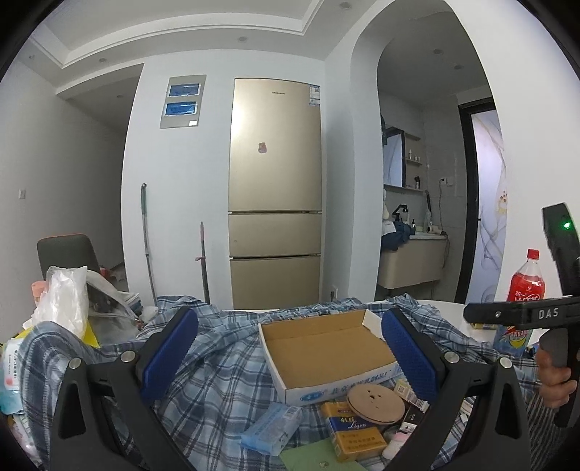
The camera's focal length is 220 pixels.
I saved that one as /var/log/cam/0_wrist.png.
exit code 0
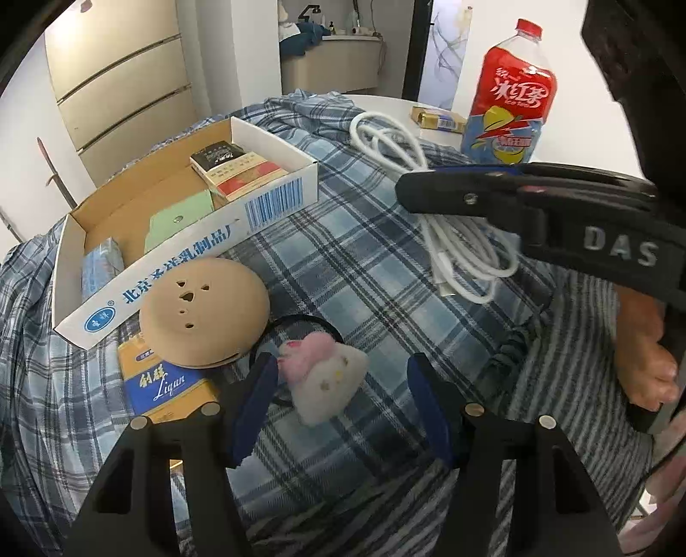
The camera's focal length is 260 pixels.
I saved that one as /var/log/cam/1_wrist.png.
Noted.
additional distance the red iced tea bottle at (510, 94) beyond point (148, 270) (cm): 4
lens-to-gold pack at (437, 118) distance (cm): 32
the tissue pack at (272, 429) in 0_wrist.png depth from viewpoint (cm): 17
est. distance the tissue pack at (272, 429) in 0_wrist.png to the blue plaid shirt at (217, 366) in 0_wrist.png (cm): 17
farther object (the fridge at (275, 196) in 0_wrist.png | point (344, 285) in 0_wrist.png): point (344, 285) in 0_wrist.png
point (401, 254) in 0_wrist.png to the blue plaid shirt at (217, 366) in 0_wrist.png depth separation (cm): 119
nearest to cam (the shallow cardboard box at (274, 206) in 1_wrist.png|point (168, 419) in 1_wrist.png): point (168, 419) in 1_wrist.png
